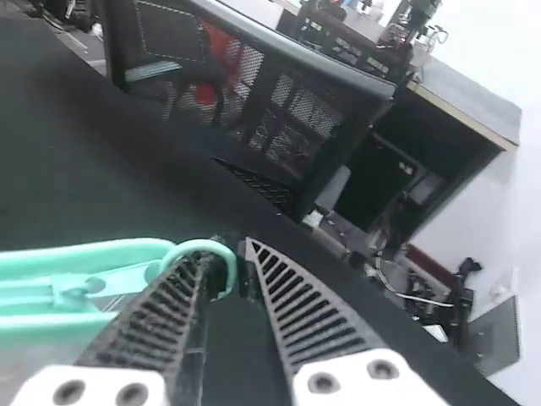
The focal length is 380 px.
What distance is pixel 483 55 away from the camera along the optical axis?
162.1 cm

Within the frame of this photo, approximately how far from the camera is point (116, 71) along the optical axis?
701mm

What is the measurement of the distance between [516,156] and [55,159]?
1714mm

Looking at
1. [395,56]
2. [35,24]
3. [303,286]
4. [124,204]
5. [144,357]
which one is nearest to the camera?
[144,357]

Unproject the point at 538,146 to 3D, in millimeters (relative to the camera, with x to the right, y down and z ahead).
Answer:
(1074, -201, 1510)

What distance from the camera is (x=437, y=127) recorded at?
1584 millimetres

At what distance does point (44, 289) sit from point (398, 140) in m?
1.706

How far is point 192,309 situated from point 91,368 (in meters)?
0.027

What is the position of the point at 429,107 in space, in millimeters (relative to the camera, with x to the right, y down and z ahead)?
(656, -360, 1539)

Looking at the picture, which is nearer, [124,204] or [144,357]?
[144,357]

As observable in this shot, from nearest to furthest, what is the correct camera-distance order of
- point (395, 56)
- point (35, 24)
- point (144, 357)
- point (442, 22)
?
point (144, 357), point (35, 24), point (395, 56), point (442, 22)

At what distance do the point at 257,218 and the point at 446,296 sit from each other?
155.2cm

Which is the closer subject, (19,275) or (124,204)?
(19,275)

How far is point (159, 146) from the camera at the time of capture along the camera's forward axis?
1.656 ft

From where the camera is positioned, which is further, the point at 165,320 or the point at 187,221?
the point at 187,221

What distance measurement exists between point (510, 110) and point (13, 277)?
1.881 metres

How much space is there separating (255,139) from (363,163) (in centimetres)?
117.2

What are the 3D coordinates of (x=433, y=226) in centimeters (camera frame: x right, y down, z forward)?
(82.1, 13.8, 188.5)

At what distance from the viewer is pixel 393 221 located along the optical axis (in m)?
1.974

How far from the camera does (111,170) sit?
1.449ft

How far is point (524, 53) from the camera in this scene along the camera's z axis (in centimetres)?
152.9

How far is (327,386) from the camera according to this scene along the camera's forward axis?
7.9 centimetres

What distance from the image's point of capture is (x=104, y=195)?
0.411 metres
